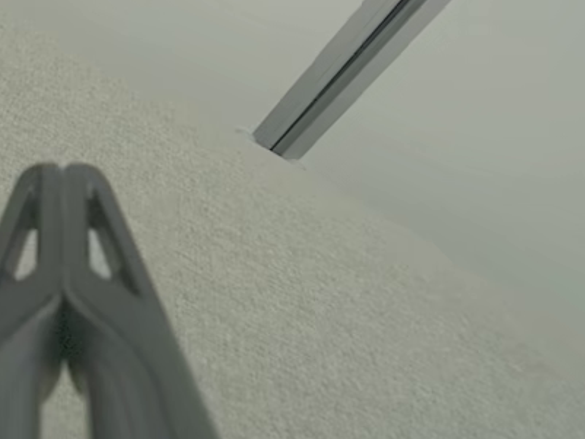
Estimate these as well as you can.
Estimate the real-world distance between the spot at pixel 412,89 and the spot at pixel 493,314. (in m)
0.350 m
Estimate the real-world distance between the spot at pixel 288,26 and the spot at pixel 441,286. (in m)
0.355 m
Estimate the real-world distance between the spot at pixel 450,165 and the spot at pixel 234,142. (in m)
0.444 m
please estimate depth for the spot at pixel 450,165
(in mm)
871 mm
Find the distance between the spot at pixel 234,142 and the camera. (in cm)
47.7 cm
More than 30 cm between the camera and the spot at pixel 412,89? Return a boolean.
True
